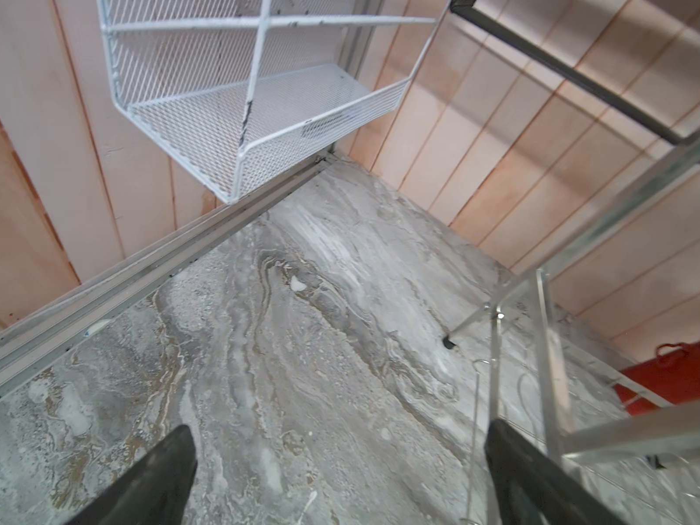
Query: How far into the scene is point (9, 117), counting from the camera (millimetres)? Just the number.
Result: 187
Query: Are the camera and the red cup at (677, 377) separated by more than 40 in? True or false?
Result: False
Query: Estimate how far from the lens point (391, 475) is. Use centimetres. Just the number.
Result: 26.9
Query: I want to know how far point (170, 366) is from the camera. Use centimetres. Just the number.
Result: 25.4
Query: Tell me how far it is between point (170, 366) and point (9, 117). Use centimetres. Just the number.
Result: 20.0
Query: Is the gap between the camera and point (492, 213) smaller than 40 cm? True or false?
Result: False
